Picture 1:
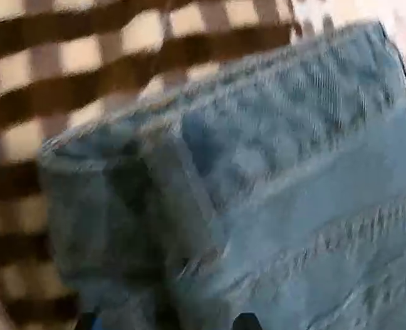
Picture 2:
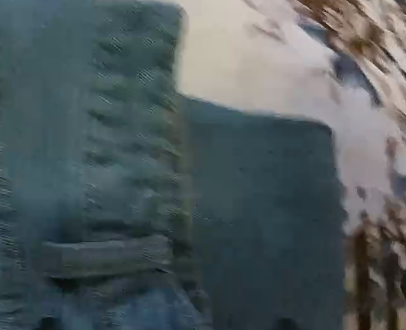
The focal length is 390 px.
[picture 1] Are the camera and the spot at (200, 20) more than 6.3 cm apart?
Yep.
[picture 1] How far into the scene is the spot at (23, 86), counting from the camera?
Roughly 12.2 cm.
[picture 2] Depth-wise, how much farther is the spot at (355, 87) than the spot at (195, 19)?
Roughly 5.3 cm.
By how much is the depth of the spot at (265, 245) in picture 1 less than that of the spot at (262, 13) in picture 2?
15.8 cm.
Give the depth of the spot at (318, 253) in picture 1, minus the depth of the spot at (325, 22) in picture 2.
-18.7 cm.
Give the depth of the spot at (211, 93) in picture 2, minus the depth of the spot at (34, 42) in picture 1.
11.0 cm.
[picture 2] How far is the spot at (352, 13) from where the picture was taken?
Roughly 37.6 cm.
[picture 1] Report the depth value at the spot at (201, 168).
Roughly 12.5 cm.
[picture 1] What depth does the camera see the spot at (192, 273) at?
Roughly 12.2 cm.
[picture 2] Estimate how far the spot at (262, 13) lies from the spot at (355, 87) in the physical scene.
Roughly 10.0 cm.
